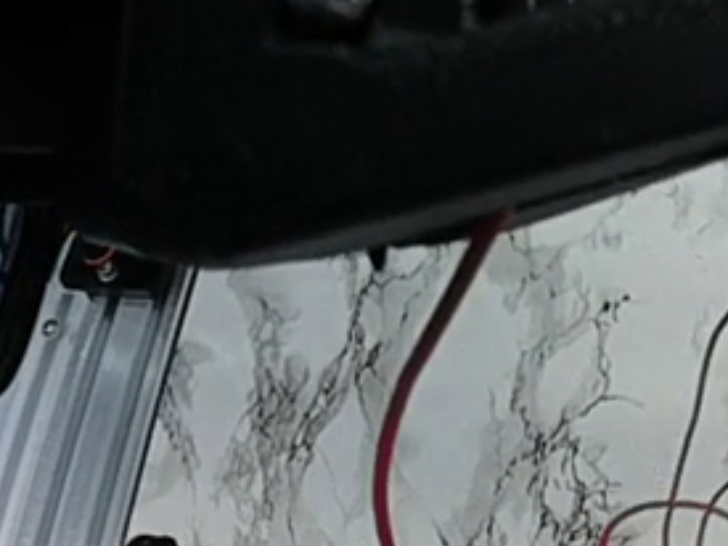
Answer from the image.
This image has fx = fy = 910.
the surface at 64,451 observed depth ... 45.1 centimeters
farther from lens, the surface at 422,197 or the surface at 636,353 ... The surface at 636,353
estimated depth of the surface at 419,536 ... 38.5 centimeters
